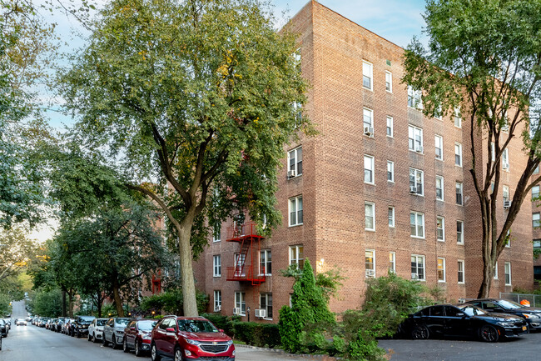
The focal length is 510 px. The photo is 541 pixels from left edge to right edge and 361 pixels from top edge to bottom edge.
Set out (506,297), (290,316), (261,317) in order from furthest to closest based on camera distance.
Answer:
(506,297) > (261,317) > (290,316)

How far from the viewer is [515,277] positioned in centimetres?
3800

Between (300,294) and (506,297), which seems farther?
(506,297)

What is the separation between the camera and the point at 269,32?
22.4 metres

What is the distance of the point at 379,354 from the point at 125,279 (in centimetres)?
2860

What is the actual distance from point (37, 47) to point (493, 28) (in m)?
19.3

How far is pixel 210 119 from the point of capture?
21.6 metres

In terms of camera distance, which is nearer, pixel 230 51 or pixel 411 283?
pixel 230 51

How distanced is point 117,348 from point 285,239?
10.6 m

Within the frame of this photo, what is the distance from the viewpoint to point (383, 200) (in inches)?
1213

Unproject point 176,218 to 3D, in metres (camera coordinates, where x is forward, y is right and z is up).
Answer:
(26.83, -4.97, -1.97)

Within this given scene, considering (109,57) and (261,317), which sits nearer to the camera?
(109,57)

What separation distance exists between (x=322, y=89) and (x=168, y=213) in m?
11.3

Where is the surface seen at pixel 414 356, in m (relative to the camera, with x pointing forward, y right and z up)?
(17.53, 4.93, -6.03)

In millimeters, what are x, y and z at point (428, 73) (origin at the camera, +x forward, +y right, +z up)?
(27281, 8432, 5695)

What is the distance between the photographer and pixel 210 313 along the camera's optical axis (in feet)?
126

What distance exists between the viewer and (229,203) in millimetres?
26078

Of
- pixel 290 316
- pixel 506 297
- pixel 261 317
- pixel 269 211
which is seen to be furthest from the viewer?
pixel 506 297

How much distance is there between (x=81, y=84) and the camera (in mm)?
20812

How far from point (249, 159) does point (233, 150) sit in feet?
10.1

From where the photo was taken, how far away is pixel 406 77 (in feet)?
90.6

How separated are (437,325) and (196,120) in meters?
13.4

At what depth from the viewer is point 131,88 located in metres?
19.7
